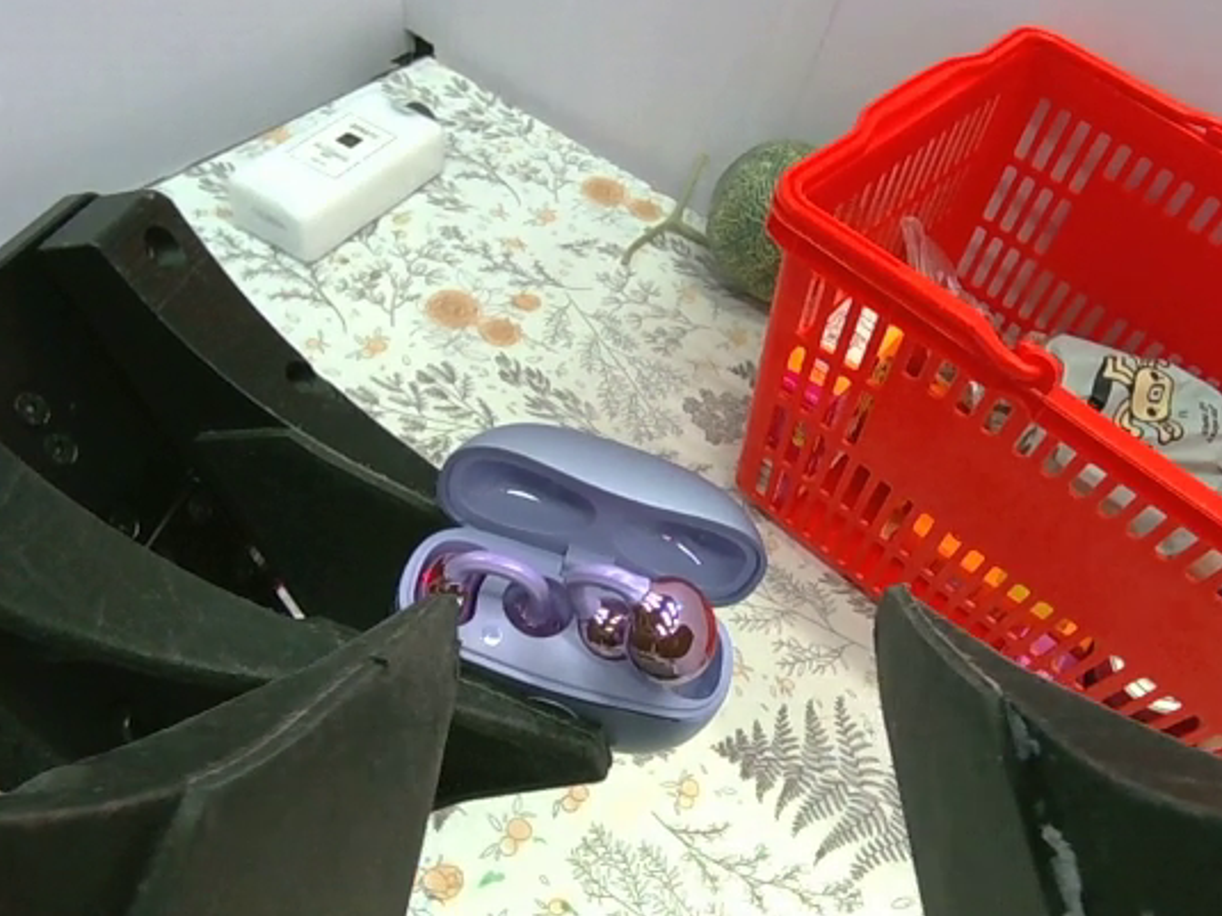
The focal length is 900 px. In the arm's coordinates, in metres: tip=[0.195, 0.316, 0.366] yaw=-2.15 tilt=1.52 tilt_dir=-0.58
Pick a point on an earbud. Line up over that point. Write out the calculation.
Earbud: at (670, 629)
Spot straight below the gripper: (664, 621)
Gap right in the image ≈ 0.001 m
Gap up in the image ≈ -0.002 m
Image right, in the arm's axes = (cos(yaw), sin(yaw)) = (cos(-2.15), sin(-2.15)) = (-0.547, -0.837)
Image up, in the arm's axes = (-sin(yaw), cos(yaw)) = (0.837, -0.547)
Move = gap right × image right + gap up × image up = 0.001 × (-0.547, -0.837) + (-0.002) × (0.837, -0.547) = (-0.002, 0.000) m
New position = tip + move = (0.195, 0.316) + (-0.002, 0.000) = (0.193, 0.316) m
Distance to move = √((-0.002)² + 0.000²) = 0.002 m
Lined up before moving (within 0.02 m)? 0.002 < 0.02, so yes
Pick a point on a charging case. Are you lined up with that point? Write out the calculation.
Charging case: at (549, 496)
Spot straight below the gripper: (664, 621)
Gap right in the image ≈ -0.021 m
Gap up in the image ≈ 0.023 m
Image right, in the arm's axes = (cos(yaw), sin(yaw)) = (cos(-2.15), sin(-2.15)) = (-0.547, -0.837)
Image up, in the arm's axes = (-sin(yaw), cos(yaw)) = (0.837, -0.547)
Move = gap right × image right + gap up × image up = -0.021 × (-0.547, -0.837) + 0.023 × (0.837, -0.547) = (0.031, 0.005) m
New position = tip + move = (0.195, 0.316) + (0.031, 0.005) = (0.226, 0.321) m
Distance to move = √(0.031² + 0.005²) = 0.031 m
Lined up (within 0.02 m)? 0.031 ≥ 0.02, so no
